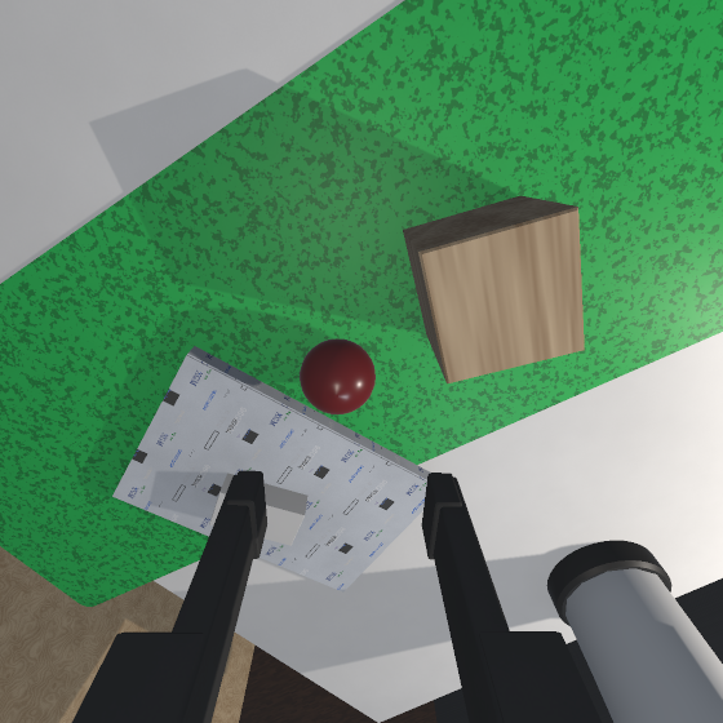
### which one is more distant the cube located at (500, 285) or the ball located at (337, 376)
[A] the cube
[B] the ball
B

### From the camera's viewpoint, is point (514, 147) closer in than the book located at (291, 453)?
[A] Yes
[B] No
A

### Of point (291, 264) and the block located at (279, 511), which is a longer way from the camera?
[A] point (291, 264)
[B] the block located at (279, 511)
B

